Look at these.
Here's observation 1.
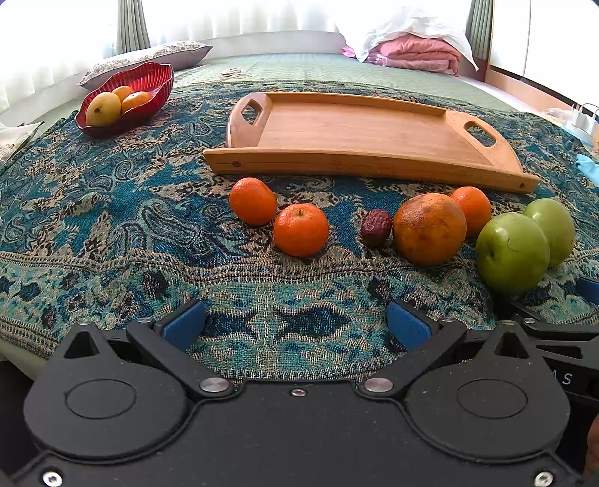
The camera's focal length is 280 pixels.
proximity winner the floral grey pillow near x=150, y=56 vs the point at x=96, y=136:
point at x=96, y=136
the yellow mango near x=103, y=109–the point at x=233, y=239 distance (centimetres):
39.2
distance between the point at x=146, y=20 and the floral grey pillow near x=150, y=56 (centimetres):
58.6
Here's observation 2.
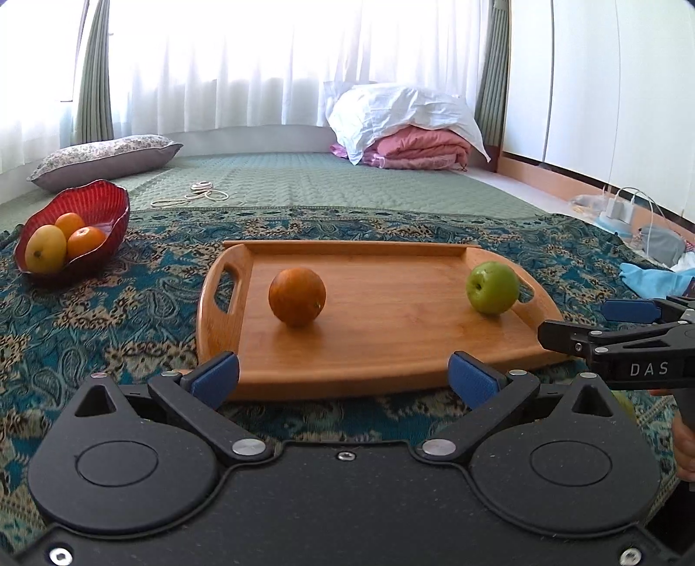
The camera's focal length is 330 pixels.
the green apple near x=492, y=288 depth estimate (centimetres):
30.7
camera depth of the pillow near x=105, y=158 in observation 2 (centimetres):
93.4
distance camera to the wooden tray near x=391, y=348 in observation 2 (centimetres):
27.5
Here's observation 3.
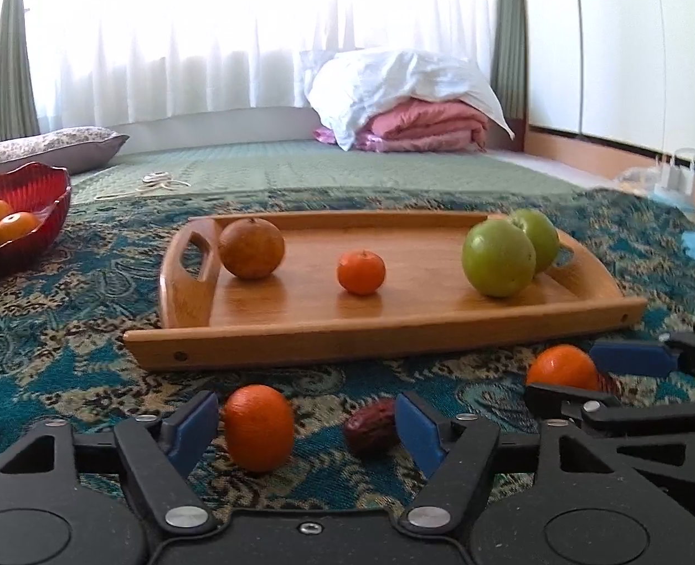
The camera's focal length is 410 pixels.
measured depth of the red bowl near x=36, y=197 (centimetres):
44.4
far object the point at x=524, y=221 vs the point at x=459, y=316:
point at x=524, y=221
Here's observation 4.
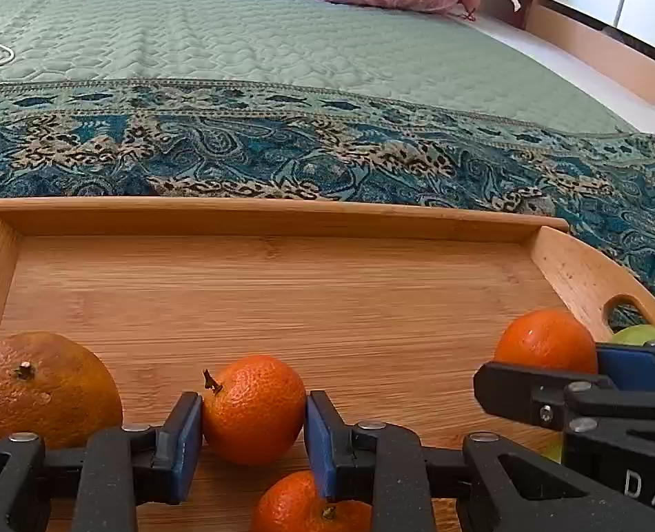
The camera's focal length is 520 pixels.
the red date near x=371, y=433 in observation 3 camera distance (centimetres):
16.4
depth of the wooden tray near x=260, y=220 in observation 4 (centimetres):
26.0
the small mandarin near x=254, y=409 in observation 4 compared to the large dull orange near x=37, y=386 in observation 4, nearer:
large dull orange
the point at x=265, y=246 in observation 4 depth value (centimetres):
25.8
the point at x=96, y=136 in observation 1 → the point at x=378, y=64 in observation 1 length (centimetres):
129.5
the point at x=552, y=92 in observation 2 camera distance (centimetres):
110.3
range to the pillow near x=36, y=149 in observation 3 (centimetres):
97.6
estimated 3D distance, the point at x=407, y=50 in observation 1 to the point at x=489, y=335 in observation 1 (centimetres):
145.6
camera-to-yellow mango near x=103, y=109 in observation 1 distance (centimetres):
35.0
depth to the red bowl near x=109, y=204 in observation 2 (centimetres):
42.5
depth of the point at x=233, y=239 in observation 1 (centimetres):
18.8
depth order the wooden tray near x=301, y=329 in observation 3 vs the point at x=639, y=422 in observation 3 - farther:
wooden tray near x=301, y=329 in observation 3
